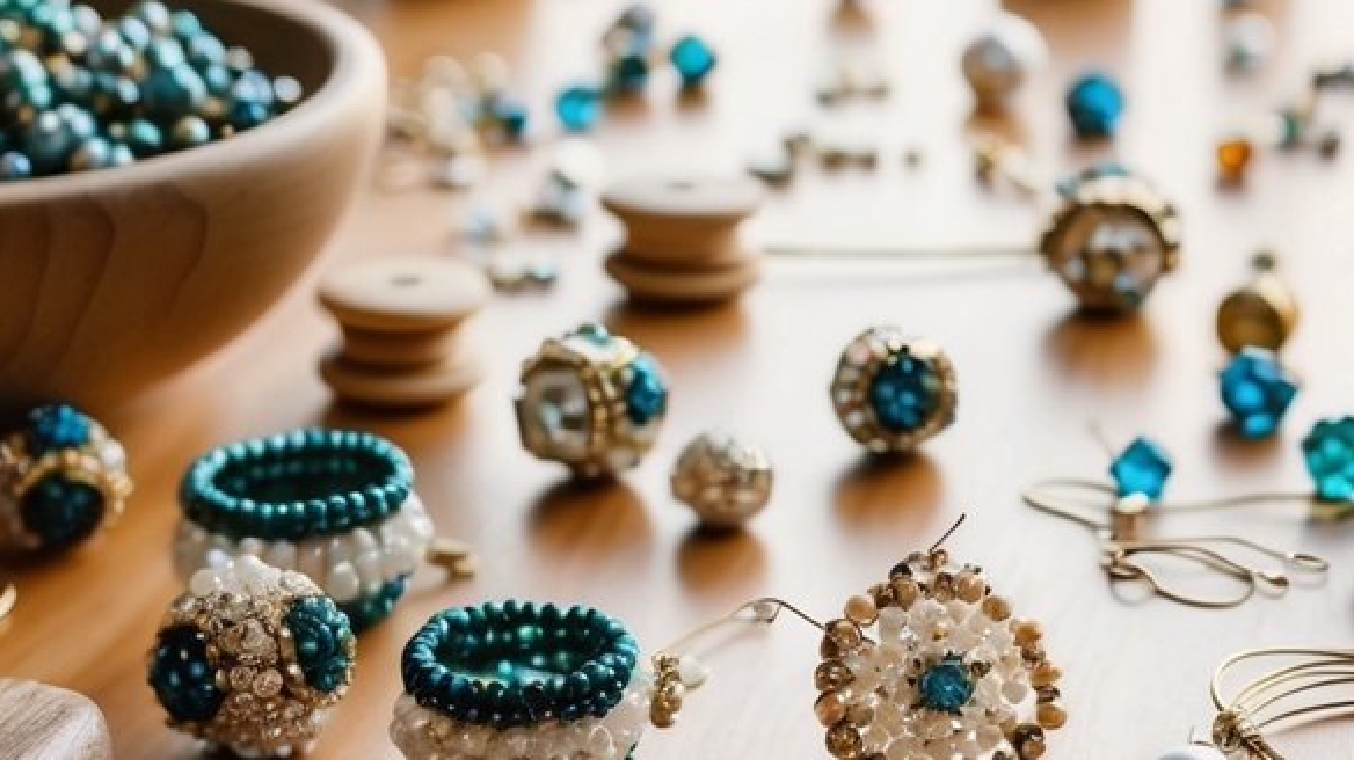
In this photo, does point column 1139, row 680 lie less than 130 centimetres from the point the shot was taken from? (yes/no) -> yes
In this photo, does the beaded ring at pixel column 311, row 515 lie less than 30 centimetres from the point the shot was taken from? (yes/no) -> no
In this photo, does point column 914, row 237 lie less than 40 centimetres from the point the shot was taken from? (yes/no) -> no
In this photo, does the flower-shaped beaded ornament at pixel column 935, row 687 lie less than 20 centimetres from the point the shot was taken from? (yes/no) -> no
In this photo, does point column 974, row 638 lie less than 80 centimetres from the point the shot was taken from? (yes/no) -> yes
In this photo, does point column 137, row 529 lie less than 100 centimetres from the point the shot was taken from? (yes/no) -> yes
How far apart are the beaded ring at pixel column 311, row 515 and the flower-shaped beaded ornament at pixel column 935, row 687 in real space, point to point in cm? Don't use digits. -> nine centimetres
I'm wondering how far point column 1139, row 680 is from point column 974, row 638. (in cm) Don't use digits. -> four centimetres
